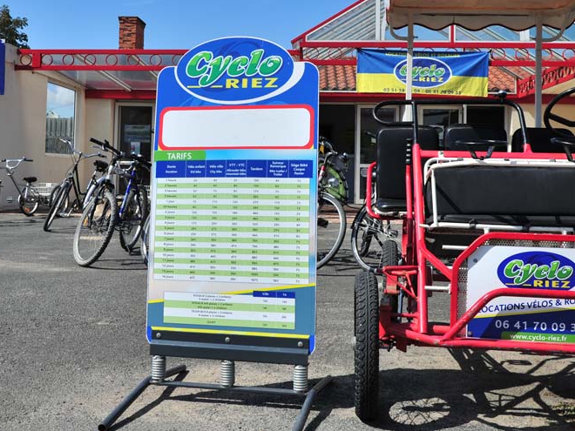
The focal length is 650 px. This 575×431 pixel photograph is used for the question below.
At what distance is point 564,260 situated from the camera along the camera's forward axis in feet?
8.69

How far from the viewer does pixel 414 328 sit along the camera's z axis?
2807 millimetres

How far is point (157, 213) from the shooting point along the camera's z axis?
3.11 meters

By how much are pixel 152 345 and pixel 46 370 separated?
2.68 ft

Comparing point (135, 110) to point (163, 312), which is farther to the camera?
point (135, 110)

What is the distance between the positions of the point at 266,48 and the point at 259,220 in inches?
31.6

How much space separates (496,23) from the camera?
555cm

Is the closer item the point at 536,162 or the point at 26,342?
the point at 536,162

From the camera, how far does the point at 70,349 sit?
3895mm

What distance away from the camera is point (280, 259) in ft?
9.63

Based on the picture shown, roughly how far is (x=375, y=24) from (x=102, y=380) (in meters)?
13.3

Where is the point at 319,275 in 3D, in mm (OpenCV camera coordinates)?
(325, 613, 6625)

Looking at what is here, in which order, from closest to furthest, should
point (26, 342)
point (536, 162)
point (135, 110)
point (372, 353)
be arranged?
1. point (372, 353)
2. point (536, 162)
3. point (26, 342)
4. point (135, 110)

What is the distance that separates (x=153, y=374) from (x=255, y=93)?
1.43m

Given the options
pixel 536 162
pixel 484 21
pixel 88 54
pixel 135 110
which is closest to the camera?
pixel 536 162

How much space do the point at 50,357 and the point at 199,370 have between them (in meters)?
0.87

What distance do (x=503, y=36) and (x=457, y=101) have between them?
6.46 m

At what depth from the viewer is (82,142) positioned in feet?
53.2

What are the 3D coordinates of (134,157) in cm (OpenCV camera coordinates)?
(-165, -63, 703)

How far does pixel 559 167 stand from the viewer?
314 cm

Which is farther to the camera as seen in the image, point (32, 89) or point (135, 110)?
point (135, 110)

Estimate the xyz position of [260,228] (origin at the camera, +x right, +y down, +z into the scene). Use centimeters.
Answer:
(-12, 6, 297)

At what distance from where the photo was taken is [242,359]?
2943 millimetres
